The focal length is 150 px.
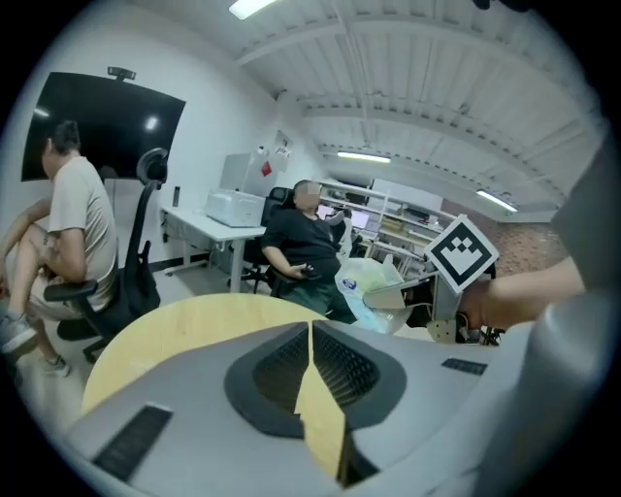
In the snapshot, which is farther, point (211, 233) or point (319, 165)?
point (319, 165)

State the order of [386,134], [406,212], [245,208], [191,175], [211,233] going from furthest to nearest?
[406,212]
[386,134]
[191,175]
[245,208]
[211,233]

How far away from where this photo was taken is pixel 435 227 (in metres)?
3.961

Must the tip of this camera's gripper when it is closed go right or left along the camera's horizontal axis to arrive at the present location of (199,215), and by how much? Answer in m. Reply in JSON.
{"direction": "left", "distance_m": 1.142}

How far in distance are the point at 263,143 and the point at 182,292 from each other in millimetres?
3000

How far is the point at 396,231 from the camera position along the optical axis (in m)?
4.380

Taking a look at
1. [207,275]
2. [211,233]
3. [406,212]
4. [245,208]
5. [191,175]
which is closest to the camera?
[211,233]

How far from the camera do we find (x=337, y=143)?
15.184ft

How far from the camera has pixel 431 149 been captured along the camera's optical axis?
117.11 inches

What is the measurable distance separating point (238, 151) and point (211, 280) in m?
2.205

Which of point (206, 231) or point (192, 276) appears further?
point (192, 276)

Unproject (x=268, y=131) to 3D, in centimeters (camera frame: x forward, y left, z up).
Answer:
(250.8, 94.3, 238.1)

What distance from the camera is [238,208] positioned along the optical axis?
3.631 feet

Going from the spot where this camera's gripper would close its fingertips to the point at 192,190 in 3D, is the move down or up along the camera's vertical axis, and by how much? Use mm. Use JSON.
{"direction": "up", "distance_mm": 859}

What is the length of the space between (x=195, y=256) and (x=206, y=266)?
254 mm

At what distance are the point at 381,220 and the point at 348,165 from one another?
2675 mm

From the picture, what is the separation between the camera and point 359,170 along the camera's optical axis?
5228 millimetres

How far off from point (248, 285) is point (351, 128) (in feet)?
15.624

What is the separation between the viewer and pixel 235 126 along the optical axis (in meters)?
1.881

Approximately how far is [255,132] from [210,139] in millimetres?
971

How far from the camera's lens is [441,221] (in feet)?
13.461

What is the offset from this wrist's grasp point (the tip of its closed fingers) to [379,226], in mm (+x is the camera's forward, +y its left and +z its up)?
(4141, -2039, 640)

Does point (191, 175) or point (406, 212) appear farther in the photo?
point (406, 212)

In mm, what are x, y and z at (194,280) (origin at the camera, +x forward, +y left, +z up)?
(1802, 1786, -518)

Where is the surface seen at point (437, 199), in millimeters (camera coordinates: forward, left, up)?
(4712, -4996, 1870)

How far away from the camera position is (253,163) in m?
1.817

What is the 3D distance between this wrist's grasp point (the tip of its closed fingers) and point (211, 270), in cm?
275.0
